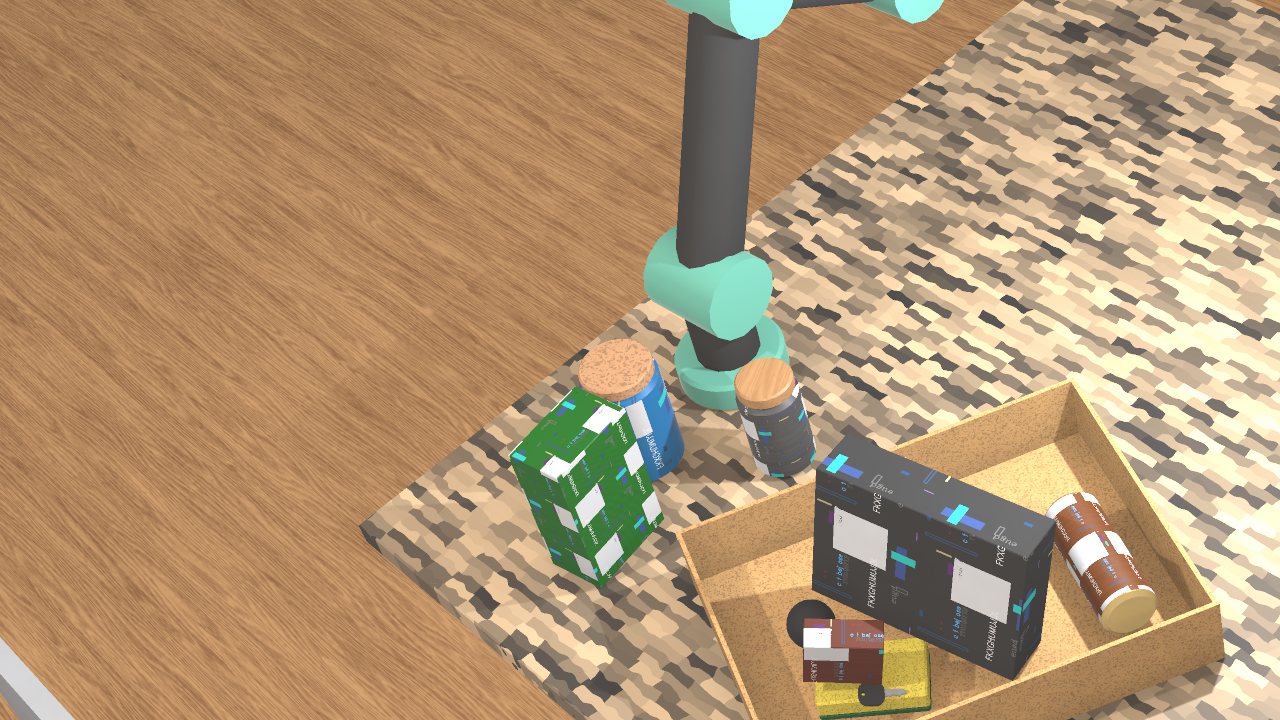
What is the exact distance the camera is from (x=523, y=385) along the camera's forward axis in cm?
346.3

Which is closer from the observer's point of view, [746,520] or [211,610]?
[746,520]

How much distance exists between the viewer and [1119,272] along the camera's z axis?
232.6 cm

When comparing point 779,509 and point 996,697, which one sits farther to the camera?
point 779,509

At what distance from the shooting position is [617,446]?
2.141 meters

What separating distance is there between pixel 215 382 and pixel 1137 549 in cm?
193.4

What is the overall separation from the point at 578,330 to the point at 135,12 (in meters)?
1.443

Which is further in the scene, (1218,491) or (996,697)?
(1218,491)

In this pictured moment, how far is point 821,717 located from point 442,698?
1146 mm

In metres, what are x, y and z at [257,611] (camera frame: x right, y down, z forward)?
(-0.547, 0.360, 3.269)

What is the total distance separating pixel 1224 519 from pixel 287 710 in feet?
4.913

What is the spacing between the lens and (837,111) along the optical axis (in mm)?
3735

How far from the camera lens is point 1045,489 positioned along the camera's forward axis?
2.147m

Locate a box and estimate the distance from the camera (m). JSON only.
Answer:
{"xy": [843, 651], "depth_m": 1.959}

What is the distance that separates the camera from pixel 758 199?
11.911 feet

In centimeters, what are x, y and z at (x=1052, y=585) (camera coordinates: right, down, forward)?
(37.3, 20.4, 206.8)

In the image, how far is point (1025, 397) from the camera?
2.136 meters

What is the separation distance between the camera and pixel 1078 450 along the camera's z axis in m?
2.171
